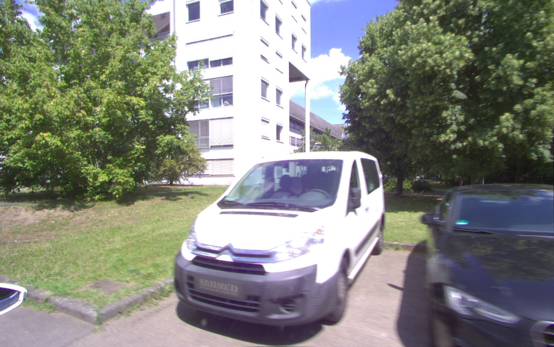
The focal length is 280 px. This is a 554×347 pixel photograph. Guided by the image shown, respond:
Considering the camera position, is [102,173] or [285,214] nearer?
[285,214]

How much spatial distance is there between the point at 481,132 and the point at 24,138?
45.1 feet

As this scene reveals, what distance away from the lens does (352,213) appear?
3.40m

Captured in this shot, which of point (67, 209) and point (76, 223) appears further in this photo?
point (67, 209)

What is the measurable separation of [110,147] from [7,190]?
568 centimetres

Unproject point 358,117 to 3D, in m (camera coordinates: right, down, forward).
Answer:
(5.16, -3.73, 17.97)

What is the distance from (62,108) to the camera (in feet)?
22.7

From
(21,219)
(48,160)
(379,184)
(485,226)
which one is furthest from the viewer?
(48,160)

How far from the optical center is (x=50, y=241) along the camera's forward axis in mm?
5868

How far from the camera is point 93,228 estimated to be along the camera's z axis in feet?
22.4

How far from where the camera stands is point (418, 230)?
7373 mm

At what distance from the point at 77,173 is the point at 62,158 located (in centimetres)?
84

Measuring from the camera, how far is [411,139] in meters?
11.4

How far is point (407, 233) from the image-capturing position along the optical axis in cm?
686

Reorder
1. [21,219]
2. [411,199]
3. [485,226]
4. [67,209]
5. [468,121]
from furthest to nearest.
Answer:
[411,199] > [468,121] > [67,209] > [21,219] > [485,226]

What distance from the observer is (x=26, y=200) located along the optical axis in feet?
30.6

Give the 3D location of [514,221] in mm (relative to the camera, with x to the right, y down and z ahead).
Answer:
(3514, 611, 4208)

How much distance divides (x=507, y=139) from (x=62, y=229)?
12.9 meters

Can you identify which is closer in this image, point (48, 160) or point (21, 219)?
point (21, 219)

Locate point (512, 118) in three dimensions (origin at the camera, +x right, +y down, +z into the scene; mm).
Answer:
(6875, -1706, 8292)

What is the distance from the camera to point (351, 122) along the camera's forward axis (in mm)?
20190

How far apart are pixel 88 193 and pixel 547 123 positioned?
14.1 metres

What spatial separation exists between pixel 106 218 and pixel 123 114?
3.59m
